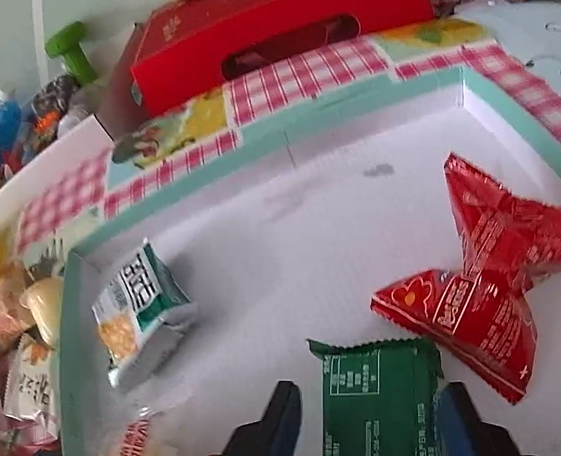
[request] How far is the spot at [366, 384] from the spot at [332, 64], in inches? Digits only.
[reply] 9.9
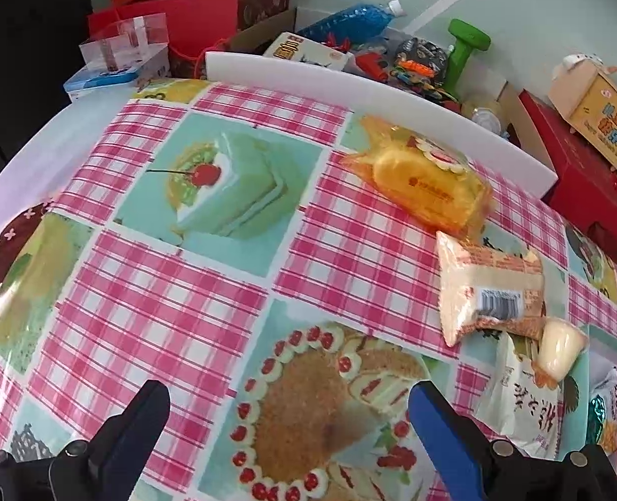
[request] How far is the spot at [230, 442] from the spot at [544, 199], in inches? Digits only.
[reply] 15.3
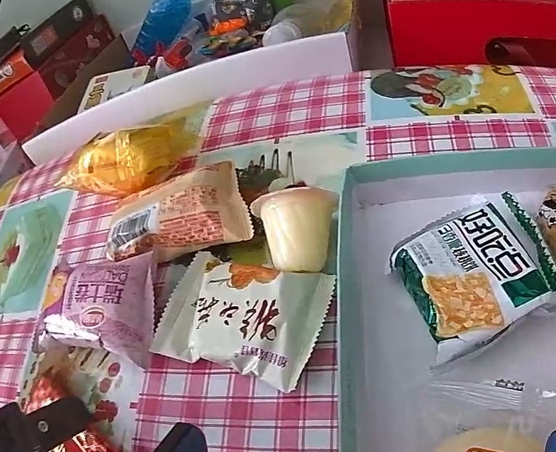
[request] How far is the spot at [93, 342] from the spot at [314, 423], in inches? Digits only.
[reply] 5.0
